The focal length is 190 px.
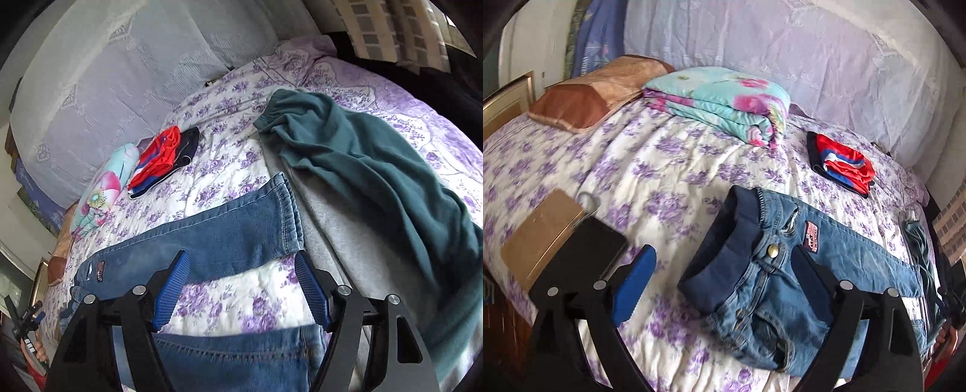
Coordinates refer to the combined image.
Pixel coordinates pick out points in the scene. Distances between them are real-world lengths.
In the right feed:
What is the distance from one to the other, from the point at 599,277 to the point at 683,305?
106 millimetres

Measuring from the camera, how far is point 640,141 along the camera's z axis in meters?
0.36

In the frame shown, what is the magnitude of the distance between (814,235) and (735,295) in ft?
0.68

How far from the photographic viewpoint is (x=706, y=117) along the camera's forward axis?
481 millimetres

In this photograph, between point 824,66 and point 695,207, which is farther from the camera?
point 824,66

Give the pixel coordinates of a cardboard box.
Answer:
(540, 229)

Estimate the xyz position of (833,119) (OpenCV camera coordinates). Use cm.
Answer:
(51.4, -36.7, 70.1)

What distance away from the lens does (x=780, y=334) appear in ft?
0.56

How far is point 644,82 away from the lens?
0.53 m

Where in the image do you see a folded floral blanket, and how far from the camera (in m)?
(724, 106), 0.462 m

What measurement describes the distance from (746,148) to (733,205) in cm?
23.6

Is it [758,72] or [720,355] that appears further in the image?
[758,72]

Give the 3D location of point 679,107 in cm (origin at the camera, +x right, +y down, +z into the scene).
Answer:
(-12.5, -26.1, 48.0)

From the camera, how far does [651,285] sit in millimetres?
188

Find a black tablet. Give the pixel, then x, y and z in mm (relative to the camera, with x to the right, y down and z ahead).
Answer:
(585,250), at (-175, 67, 183)

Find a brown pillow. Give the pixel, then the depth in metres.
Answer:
(589, 93), 0.346 metres

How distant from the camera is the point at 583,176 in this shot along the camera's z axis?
26.5 centimetres

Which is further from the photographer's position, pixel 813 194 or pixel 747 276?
pixel 813 194

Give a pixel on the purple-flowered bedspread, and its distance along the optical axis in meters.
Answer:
[664,169], 0.337 meters

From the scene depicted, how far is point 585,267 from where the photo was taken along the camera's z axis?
16.9cm

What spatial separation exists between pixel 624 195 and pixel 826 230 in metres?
0.38

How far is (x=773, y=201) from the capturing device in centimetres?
29.2
